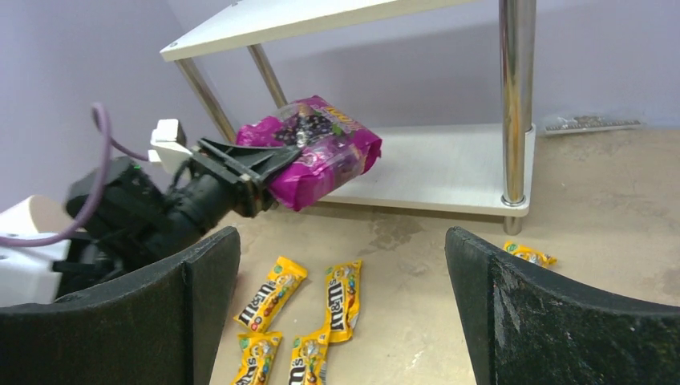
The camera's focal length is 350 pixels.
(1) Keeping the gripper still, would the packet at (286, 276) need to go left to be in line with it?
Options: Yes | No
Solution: No
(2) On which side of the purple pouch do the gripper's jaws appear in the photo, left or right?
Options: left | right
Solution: right
